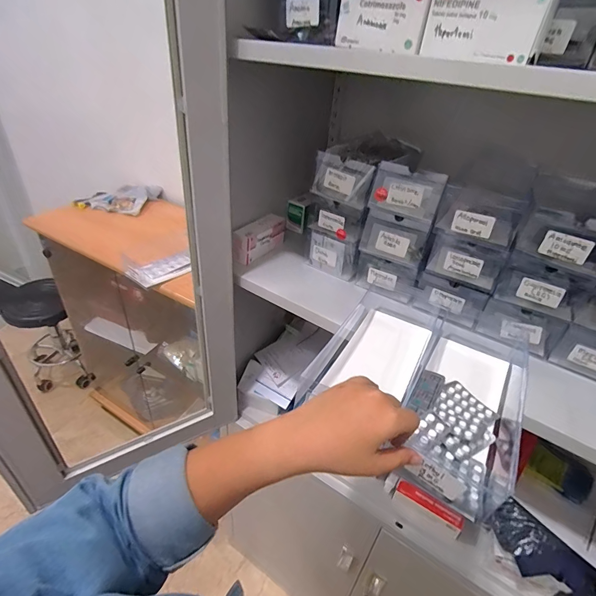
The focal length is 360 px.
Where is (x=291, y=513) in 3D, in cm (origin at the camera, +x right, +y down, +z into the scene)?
(-2.2, 73.9, 123.5)

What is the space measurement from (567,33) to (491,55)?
0.277ft

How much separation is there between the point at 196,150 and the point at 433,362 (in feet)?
1.407

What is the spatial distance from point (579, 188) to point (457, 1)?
32.7 centimetres

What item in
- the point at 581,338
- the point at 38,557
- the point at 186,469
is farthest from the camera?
the point at 581,338

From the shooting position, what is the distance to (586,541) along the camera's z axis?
551 millimetres

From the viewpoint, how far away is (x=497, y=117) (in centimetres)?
52.5

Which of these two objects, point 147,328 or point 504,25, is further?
point 147,328

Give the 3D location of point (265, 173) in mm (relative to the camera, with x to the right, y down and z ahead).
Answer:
(-60, -234, 677)

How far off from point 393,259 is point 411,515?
47.7 cm

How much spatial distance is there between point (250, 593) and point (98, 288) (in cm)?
122.4

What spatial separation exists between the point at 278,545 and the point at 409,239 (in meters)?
1.145

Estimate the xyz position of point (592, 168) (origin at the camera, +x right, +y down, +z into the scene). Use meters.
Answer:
(0.415, -0.182, 0.507)

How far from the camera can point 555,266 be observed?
0.457m

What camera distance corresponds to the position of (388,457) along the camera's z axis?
308 millimetres

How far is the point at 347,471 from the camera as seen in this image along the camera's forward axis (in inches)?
11.45

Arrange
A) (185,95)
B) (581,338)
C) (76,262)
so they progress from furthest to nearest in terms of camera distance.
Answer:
(76,262) → (581,338) → (185,95)

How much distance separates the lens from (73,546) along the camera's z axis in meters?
0.259

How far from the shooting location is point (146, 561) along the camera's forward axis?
0.989 ft

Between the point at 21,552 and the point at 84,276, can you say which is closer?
the point at 21,552

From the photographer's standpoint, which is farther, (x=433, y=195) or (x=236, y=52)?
(x=433, y=195)

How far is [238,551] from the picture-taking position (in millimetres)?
1215

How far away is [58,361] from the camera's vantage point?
1.717 metres
